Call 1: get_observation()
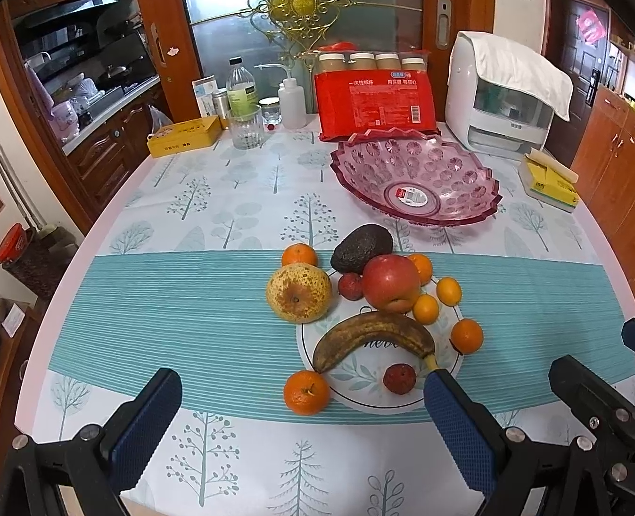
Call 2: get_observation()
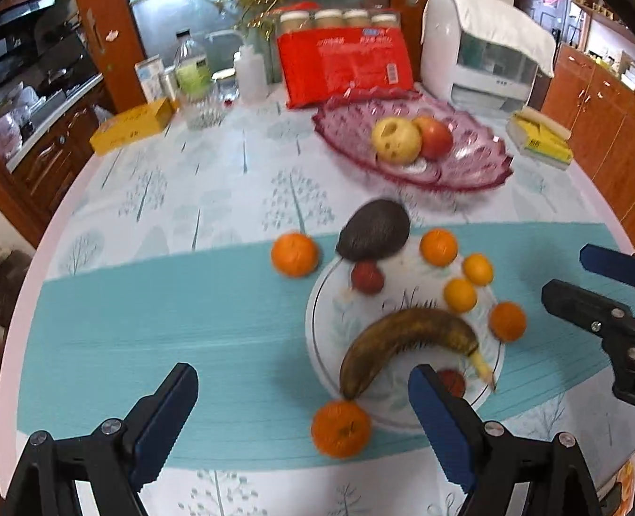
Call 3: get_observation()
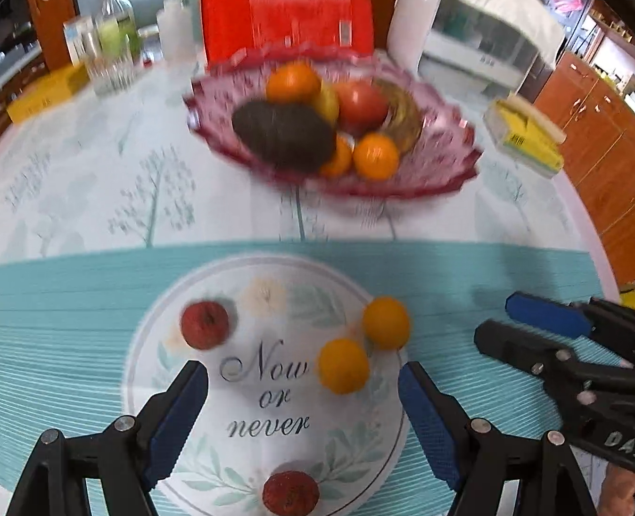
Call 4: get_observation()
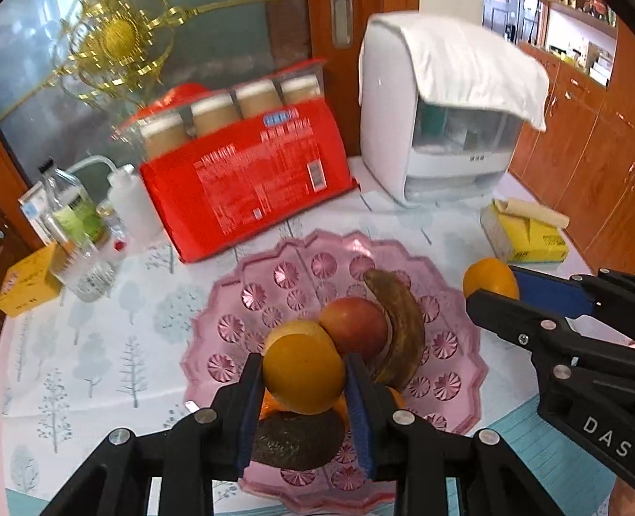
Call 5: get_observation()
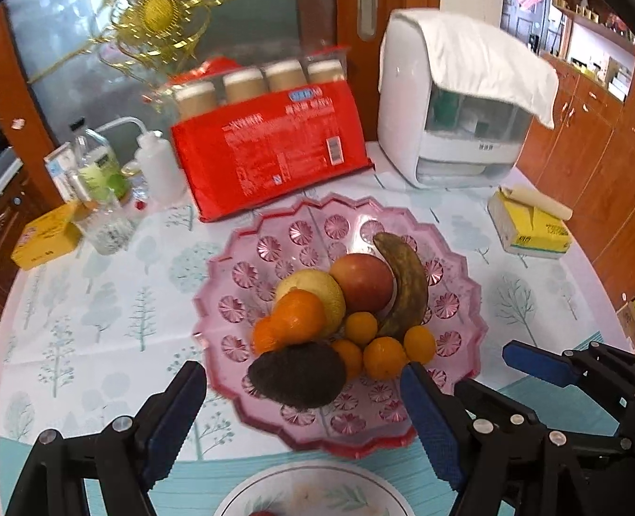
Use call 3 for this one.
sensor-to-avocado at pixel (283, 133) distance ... 18.3 centimeters
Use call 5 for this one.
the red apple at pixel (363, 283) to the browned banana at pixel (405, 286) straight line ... 4.4 centimeters
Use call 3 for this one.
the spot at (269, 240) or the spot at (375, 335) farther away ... the spot at (269, 240)
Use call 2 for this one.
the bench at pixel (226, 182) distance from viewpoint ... 37.9 centimeters
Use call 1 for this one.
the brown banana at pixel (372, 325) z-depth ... 29.2 centimeters
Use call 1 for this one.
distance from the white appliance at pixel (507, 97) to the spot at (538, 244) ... 34.4 centimeters
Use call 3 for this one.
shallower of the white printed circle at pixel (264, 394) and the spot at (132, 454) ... the spot at (132, 454)
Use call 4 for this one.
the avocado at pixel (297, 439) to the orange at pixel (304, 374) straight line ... 11.6 centimeters
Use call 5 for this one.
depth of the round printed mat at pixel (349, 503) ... 19.2 centimeters
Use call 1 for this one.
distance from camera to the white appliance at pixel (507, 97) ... 47.1 centimeters
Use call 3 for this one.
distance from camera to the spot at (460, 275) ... 23.8 centimeters
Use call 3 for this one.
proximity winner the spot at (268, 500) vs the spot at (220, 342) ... the spot at (268, 500)
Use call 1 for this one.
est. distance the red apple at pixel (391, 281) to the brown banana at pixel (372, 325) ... 5.0 centimeters
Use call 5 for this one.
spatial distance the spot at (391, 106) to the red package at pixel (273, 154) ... 20.8 centimeters
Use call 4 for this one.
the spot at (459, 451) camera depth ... 6.2 centimeters
